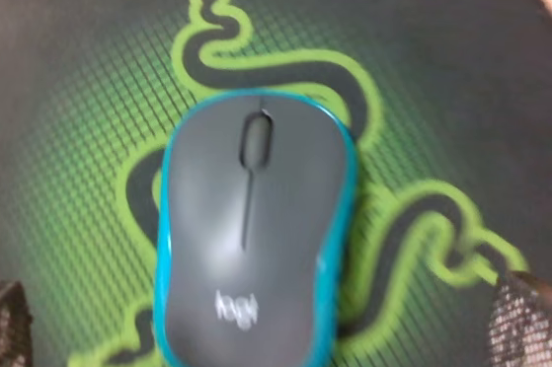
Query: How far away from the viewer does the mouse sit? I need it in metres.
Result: 0.167 m
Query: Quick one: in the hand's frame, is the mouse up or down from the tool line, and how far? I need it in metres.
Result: 0.004 m up
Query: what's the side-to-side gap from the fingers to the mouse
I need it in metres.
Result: 0.002 m to the right
